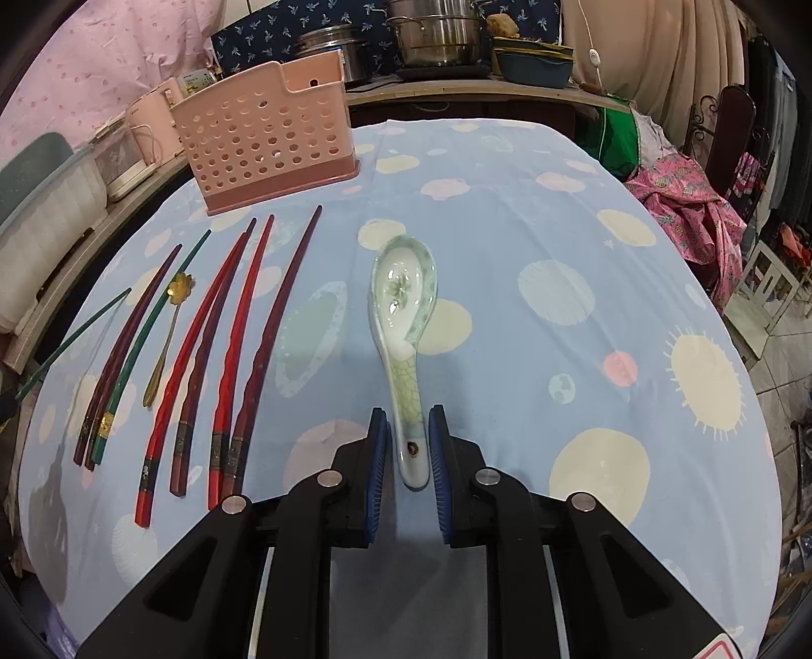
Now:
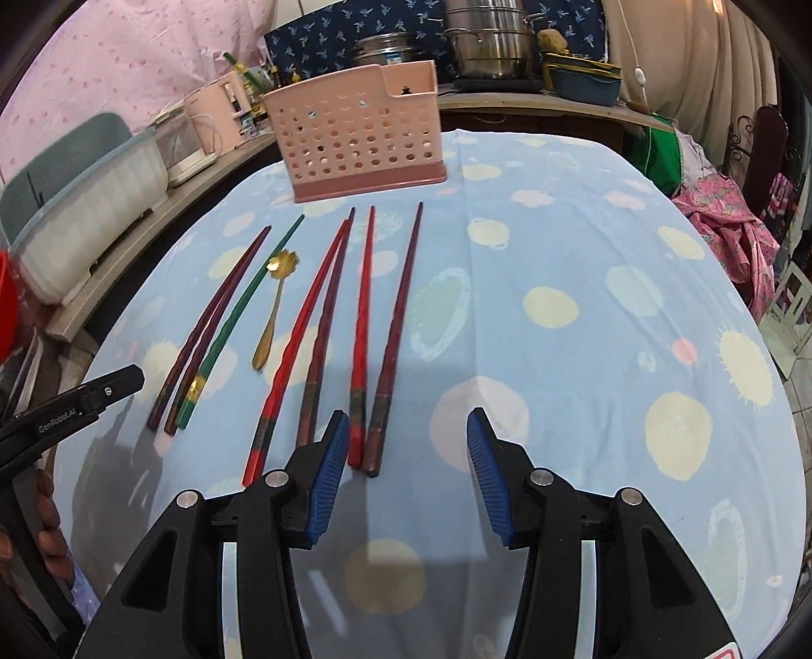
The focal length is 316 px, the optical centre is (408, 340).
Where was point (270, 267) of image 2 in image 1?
[170, 292]
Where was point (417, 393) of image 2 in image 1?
[274, 436]
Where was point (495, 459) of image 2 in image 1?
on the gripper
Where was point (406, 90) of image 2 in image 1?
[314, 83]
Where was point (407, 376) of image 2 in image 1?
[267, 416]
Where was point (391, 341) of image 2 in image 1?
[253, 376]
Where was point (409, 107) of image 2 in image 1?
[310, 101]
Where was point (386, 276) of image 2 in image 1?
[266, 297]
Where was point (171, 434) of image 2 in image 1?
[91, 469]
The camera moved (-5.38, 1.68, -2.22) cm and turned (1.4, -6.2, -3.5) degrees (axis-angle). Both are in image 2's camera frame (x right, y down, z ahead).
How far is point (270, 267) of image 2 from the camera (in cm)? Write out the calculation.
Match in image 1: (170, 292)
Lens distortion: too large to triangulate
Depth by eye ~ 24.6 cm
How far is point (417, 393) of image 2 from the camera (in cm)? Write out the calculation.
Match in image 1: (274, 436)
Lens distortion: too large to triangulate
Depth by eye ~ 15.6 cm
